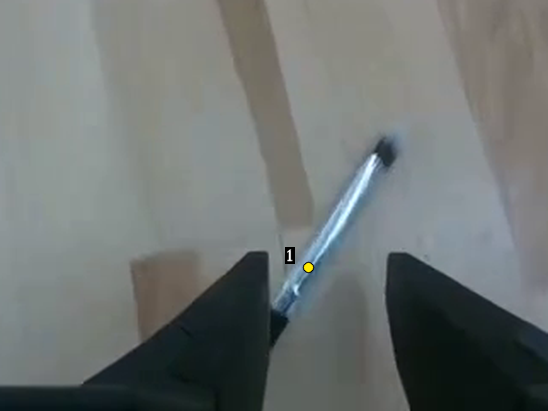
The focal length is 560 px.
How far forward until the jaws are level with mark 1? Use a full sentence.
Ignoring sideways offset, mark 1 is ahead of the fingertips along the approach axis by 1.5 cm.
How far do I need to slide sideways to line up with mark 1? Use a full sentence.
In the left-right direction, mark 1 is displaced from the claw by 0.3 cm left.
